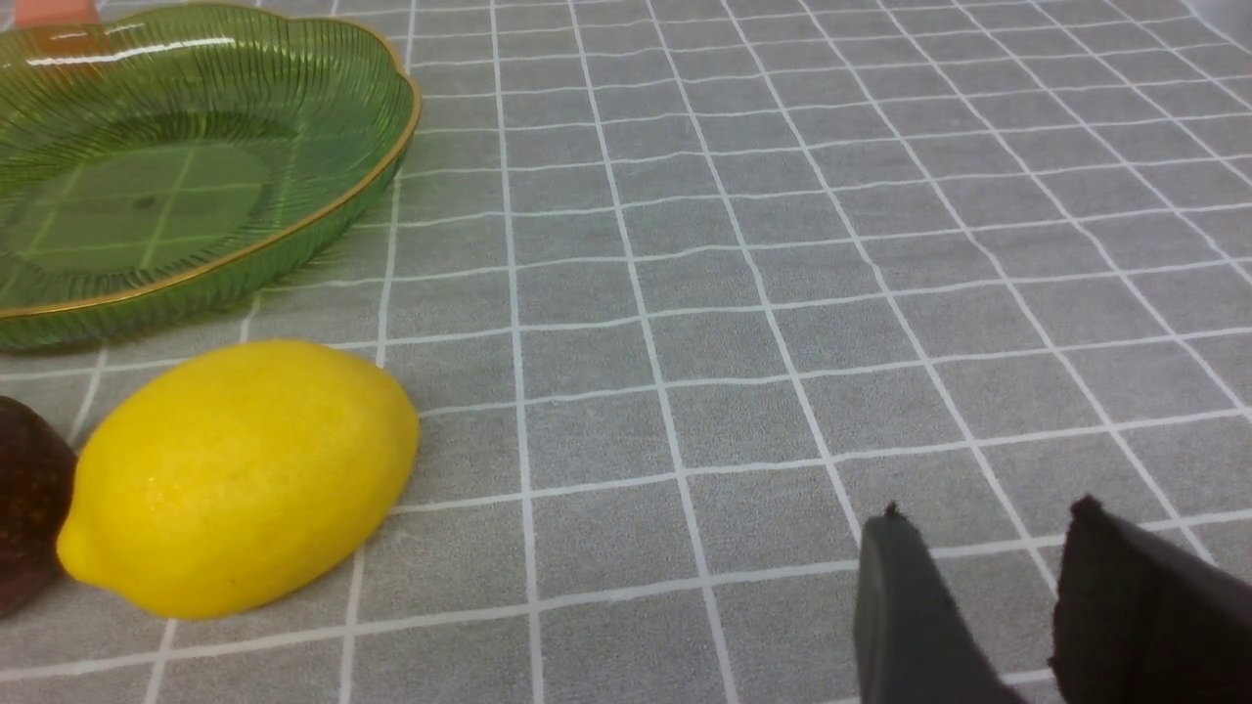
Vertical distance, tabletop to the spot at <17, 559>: 0.8 inches
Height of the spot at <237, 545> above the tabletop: 1.5 inches
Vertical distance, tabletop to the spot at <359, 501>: 1.1 inches
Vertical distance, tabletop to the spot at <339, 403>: 1.8 inches
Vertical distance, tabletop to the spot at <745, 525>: 0.0 inches
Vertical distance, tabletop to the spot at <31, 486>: 1.3 inches
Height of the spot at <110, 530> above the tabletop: 1.7 inches
